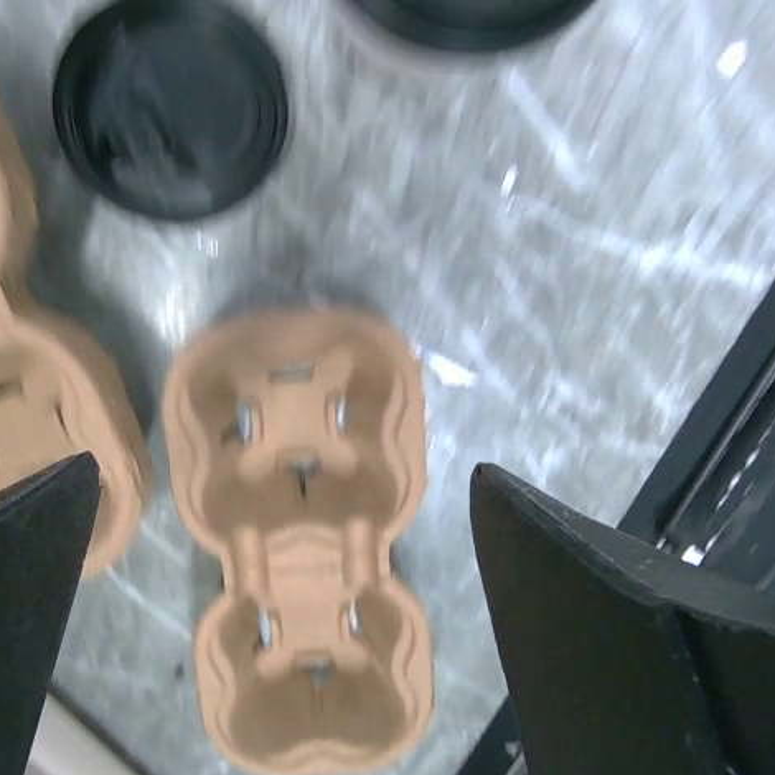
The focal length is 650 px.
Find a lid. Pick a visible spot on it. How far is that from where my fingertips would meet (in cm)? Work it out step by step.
Where the fingertips would meet: pixel (282, 476), depth: about 14.9 cm
Lid: pixel (169, 86), depth: about 26.3 cm
Forward = object depth - fingertip depth = 26.3 - 14.9 = 11.4 cm
Right of the fingertips: about -5.1 cm
Down from the fingertips: about -14.6 cm
Total distance = sqrt(forward^2 + right^2 + down^2) = sqrt(11.4^2 + (-5.1)^2 + (-14.6)^2) = 19.2 cm
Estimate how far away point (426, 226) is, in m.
0.285
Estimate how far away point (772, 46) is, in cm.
27.3
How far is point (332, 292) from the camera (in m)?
0.289
